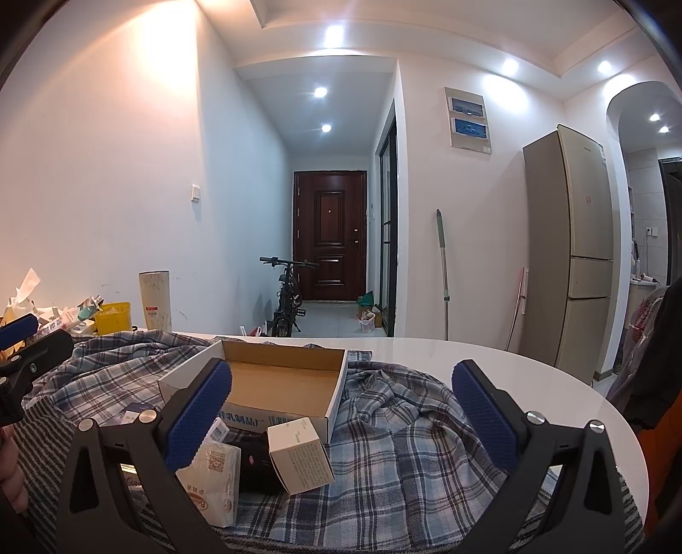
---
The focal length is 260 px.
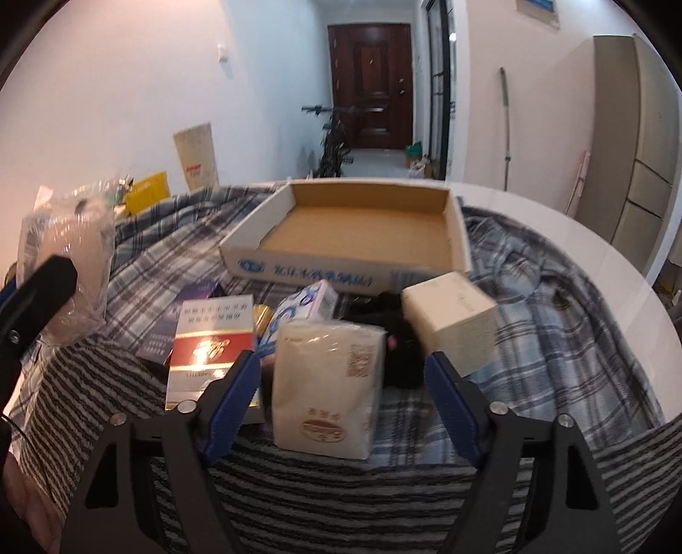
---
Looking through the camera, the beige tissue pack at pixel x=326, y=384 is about 12.0 cm away.
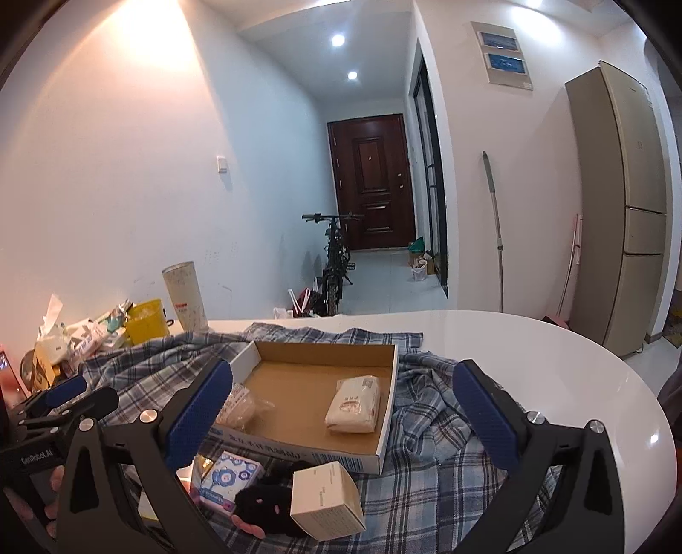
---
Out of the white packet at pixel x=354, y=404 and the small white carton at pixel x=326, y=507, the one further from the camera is the white packet.
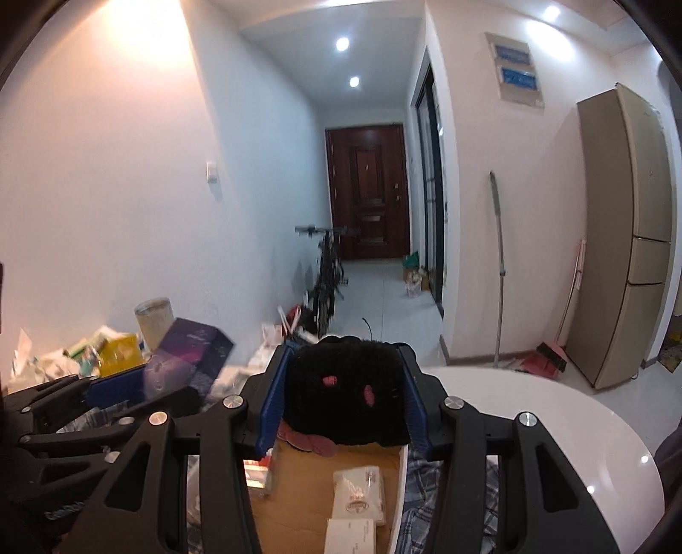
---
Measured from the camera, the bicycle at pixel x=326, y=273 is 245.8 cm away.
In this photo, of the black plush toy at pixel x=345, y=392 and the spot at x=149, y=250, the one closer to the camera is the black plush toy at pixel x=345, y=392.
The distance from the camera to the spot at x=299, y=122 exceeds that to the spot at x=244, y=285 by 92.9 cm.
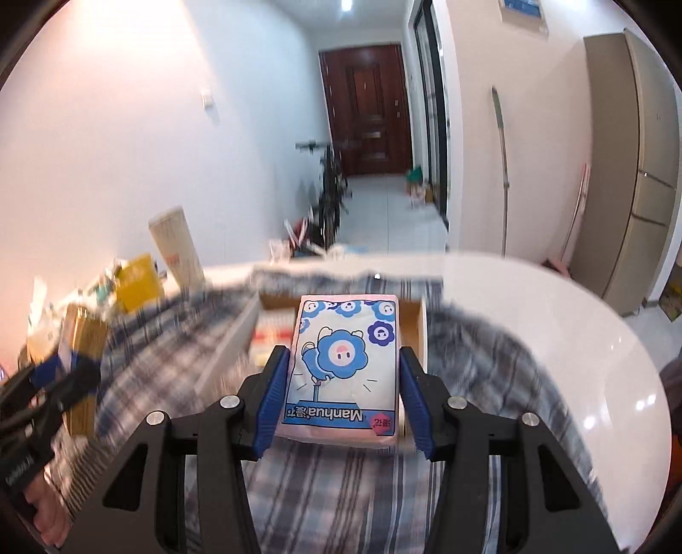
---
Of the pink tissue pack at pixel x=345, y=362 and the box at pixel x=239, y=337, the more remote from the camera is the box.
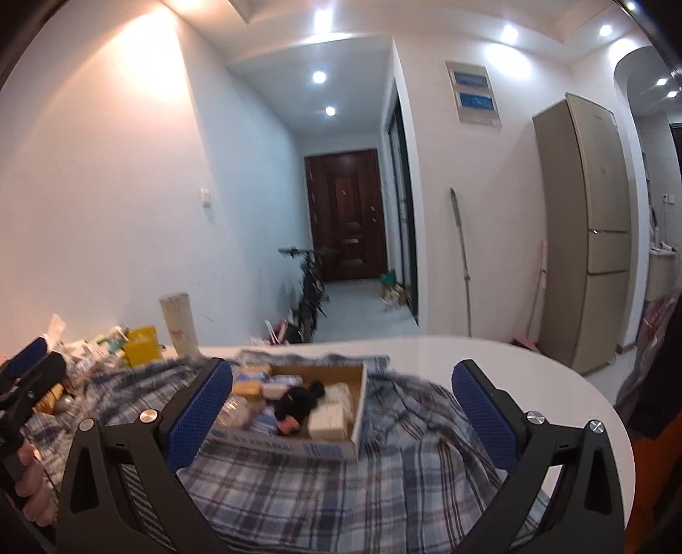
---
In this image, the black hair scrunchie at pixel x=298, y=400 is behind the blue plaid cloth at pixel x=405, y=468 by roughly 7.3 cm.
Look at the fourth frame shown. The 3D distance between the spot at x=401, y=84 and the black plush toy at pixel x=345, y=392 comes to 344.1 cm.
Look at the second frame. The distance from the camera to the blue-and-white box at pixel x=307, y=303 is 18.3 cm.
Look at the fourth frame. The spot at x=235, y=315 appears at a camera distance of 142.7 cm.
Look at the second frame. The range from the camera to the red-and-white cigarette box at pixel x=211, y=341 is 14.6 cm.
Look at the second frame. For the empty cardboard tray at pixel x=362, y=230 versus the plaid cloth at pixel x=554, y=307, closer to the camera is the plaid cloth.
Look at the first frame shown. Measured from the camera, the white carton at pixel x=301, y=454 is 17.4 cm away.
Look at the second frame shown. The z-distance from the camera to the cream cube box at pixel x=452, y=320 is 13.3 cm.
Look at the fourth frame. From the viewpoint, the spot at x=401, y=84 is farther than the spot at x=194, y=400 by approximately 229.1 cm.
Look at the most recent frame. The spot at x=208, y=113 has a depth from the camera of 125.7 cm.
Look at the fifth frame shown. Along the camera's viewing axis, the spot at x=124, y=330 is 33.3 cm out.
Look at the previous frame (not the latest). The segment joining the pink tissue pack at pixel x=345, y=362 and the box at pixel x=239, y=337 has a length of 26.5 cm.
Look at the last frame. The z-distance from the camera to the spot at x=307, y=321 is 208.3 cm.
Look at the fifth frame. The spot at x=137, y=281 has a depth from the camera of 41.8 cm.
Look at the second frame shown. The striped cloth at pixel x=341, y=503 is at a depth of 9.5 cm.
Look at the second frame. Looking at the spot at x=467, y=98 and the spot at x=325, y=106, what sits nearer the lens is the spot at x=467, y=98.
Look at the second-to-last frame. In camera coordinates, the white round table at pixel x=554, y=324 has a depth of 29.6 cm.
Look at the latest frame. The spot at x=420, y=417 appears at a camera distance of 32.2 cm.
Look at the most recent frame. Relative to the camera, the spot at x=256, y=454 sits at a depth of 29.1 cm.
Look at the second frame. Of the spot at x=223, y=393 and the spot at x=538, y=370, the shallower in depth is the spot at x=223, y=393.
